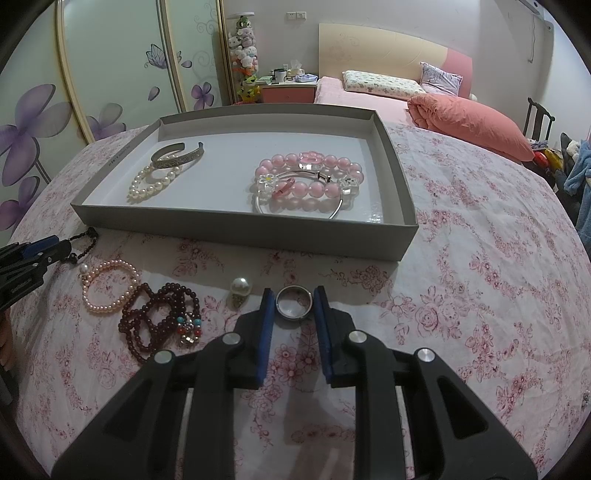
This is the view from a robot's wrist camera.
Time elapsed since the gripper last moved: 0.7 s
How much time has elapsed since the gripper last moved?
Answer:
0.7 s
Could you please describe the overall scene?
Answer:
Several pieces of jewellery lie in and around a shallow grey tray on a table covered with a floral cloth. Black gripper jaws extend into view from the bottom, and another gripper is partly visible at the left. A bed with pillows stands in the background, beside panels decorated with purple flowers.
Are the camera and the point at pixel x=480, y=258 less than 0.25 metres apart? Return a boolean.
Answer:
true
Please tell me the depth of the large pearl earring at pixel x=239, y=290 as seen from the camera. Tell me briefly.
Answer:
0.126 metres from the camera.
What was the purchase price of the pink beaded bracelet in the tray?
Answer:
The photo cannot show its price.
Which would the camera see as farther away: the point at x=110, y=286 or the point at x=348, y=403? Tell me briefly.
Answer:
Looks like the point at x=110, y=286.
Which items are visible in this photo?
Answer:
The photo shows a shallow tray, beaded bracelets, metal bangles, a ring, a patterned tablecloth, a bed with pillows, and black gripper jaws.
